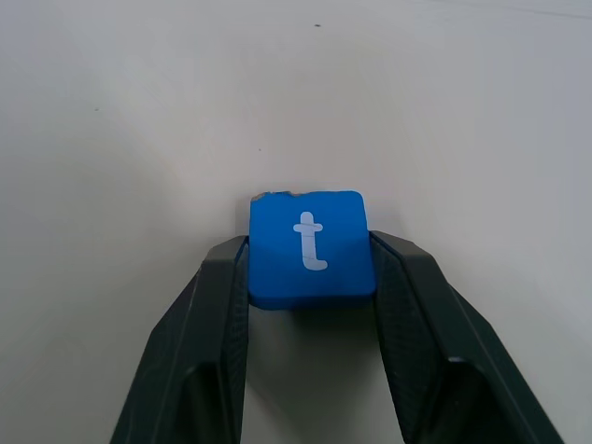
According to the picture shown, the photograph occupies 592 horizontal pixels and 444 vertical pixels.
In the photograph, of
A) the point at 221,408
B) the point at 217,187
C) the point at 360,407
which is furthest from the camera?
the point at 217,187

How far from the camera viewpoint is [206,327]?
62 millimetres

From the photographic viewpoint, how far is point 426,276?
0.234 feet

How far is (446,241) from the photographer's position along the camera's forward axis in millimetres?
109

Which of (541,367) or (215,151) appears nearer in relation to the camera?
(541,367)

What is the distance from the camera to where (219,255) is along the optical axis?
8.1cm

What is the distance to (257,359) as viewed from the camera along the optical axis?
92mm

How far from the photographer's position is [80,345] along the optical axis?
0.286ft

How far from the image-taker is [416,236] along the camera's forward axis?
0.110 meters

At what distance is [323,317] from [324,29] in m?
0.132

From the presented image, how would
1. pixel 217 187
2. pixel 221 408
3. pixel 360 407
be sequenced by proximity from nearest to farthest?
pixel 221 408
pixel 360 407
pixel 217 187

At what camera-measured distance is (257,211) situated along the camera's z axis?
0.099 metres

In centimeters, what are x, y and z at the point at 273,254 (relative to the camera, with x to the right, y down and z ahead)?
(-0.6, 0.8, 9.2)

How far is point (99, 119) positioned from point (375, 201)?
10.3 centimetres

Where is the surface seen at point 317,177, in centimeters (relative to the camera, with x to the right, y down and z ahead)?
(0.7, -1.5, 12.1)

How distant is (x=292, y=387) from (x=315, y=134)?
0.083 meters

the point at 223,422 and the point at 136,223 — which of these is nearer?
the point at 223,422

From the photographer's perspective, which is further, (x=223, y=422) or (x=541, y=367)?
(x=541, y=367)

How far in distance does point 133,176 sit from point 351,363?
3.45 inches

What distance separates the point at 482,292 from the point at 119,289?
98 millimetres

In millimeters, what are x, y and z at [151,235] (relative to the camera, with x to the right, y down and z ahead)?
(-42, 4, 107)

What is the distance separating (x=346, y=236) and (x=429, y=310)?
35mm

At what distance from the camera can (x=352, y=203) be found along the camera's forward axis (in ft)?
0.332
